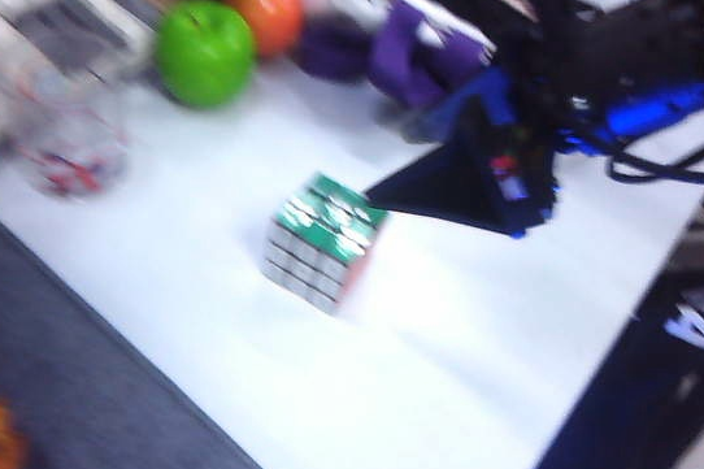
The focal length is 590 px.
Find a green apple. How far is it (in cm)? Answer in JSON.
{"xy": [205, 48], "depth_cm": 44.9}
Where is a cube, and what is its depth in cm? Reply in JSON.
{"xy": [324, 230], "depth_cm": 36.3}
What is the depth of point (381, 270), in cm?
42.3
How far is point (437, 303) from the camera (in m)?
0.41
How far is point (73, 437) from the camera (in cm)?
30.3
